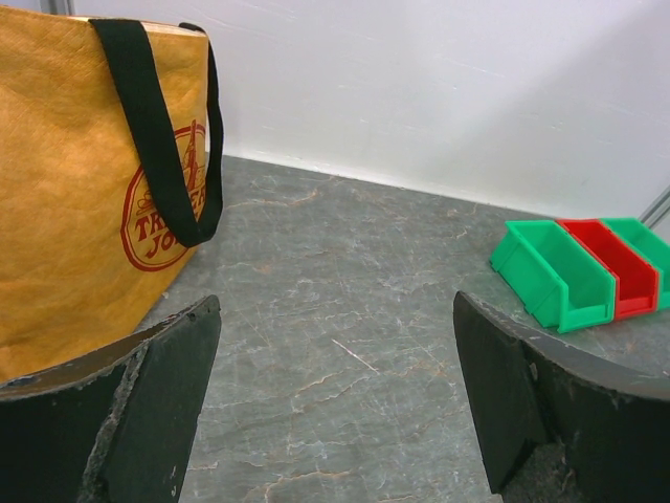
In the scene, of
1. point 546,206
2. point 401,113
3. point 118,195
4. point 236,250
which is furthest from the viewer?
point 546,206

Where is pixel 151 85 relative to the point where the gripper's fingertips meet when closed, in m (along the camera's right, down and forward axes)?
(-0.143, -0.147, 0.161)

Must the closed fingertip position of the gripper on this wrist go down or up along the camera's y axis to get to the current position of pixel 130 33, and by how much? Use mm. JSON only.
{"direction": "up", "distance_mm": 174}

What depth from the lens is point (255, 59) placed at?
25.57 inches

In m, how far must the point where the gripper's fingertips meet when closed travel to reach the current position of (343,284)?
0.418

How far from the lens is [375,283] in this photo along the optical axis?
584mm

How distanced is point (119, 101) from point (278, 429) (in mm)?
320

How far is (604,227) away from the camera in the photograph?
0.738 m

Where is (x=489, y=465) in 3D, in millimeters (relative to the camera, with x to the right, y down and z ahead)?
(42, 60, 115)

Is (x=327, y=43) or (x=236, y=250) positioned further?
(x=327, y=43)

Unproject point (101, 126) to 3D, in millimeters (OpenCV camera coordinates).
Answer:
(-187, -98, 316)

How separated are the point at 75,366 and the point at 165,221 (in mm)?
339

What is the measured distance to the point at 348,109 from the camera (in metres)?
0.720

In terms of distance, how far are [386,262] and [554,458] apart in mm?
546

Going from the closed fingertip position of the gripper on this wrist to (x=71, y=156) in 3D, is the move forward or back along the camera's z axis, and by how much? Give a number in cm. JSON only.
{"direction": "forward", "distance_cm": 15.7}

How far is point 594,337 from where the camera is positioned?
2.062 ft

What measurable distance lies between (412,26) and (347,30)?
0.105m

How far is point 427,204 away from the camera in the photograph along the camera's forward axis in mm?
779

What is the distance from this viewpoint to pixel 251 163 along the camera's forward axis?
0.721 m

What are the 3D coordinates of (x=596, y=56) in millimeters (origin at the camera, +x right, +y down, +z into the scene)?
(440, -339, 700)

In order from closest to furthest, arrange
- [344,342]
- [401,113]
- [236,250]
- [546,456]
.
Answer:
[546,456] < [344,342] < [236,250] < [401,113]

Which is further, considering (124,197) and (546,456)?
(124,197)

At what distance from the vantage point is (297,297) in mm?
527

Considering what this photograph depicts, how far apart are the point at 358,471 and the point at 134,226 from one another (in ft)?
1.017

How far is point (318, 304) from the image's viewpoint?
0.528m

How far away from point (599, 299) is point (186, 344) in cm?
68.1

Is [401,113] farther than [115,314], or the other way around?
[401,113]
